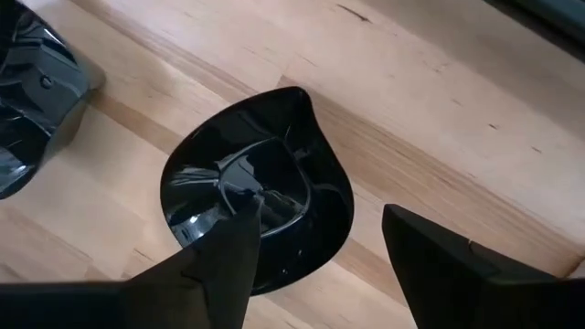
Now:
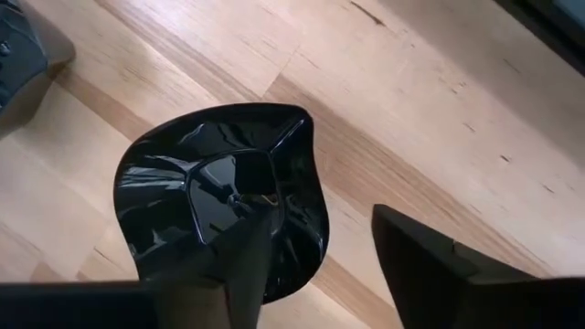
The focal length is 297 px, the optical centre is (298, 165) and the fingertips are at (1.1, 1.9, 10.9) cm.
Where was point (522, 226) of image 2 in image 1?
[517, 186]
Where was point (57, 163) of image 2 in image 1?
[98, 176]
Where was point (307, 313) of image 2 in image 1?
[329, 287]
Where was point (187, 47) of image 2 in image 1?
[201, 61]
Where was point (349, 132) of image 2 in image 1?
[348, 117]
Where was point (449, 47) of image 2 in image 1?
[428, 32]
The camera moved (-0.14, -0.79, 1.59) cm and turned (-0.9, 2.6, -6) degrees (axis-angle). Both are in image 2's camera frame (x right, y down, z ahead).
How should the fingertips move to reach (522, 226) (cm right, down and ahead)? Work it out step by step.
Same point in image 1: (517, 186)
Lens distortion: small
Corrected for the turn = (517, 186) rotated by (0.9, -2.6, 6) degrees = (494, 202)
Shift in x = 494 − 522 = -28 px
Pixels from centre = 494 − 298 = 196 px
Depth = (focal length × move right − pixels from centre × move ahead) / shift = (297 × (-0.14) − 196 × 1.59) / (-28) = (-41.58 − 311.64) / (-28) = -353.22 / (-28) = 12.6 cm
Right of the camera = (x − centre x) × depth / focal length = (522 − 298) × 12.6 / 297 = 9.5 cm
Down from the camera = (y − centre y) × depth / focal length = (226 − 165) × 12.6 / 297 = 2.6 cm
Offset = (right, down, depth) − fingertips = (9.5, 2.6, 12.6) − (1.1, 1.9, 10.9) = (8.4, 0.7, 1.7) cm
Between the fingers? no
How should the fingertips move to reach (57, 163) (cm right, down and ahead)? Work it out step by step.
Same point in image 1: (98, 176)
Lens distortion: small
Corrected for the turn = (98, 176) rotated by (0.9, -2.6, 6) degrees = (78, 149)
Shift in x = 78 − 57 = 21 px
Pixels from centre = 78 − 298 = -220 px
Depth = (focal length × move right − pixels from centre × move ahead) / shift = (297 × (-0.14) − (-220) × 1.59) / 21 = (-41.58 − (-349.8)) / 21 = 308.22 / 21 = 14.7 cm
Right of the camera ≈ -12.1 cm
Down from the camera ≈ -0.1 cm
Offset = (right, down, depth) − fingertips = (-12.1, -0.1, 14.7) − (1.1, 1.9, 10.9) = (-13.2, -2.0, 3.8) cm
Between the fingers? no
